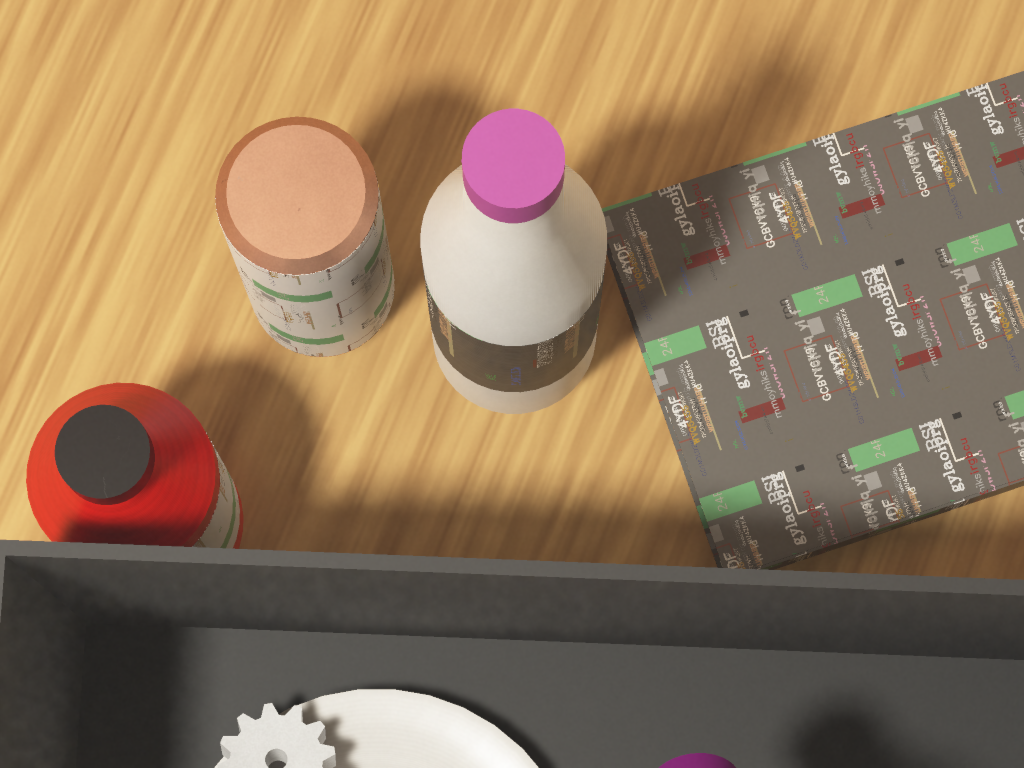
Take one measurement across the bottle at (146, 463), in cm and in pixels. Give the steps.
Physical size: about 6.6 cm
Endpoints: (28, 459), (225, 467)
Apparent size = sqrt((225 - 28)^2 + (467 - 459)^2) = 197 px
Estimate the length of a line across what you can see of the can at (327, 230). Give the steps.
Physical size: about 5.1 cm
Endpoints: (233, 258), (383, 215)
Apparent size = sqrt((383 - 233)^2 + (258 - 215)^2) = 156 px
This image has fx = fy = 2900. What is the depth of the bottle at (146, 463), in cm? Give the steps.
Distance from the camera = focal length * physical size / apparent size = 2900 * 6.6 / 197 = 97.2 cm
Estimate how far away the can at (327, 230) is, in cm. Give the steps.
Distance from the camera = focal length * physical size / apparent size = 2900 * 5.1 / 156 = 94.8 cm
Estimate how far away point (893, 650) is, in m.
1.023
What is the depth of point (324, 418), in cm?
105.8
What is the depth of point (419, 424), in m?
1.057
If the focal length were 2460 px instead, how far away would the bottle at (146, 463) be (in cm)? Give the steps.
Distance from the camera = focal length * physical size / apparent size = 2460 * 6.6 / 197 = 82.4 cm
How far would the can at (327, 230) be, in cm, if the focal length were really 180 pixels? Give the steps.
Distance from the camera = focal length * physical size / apparent size = 180 * 5.1 / 156 = 5.9 cm
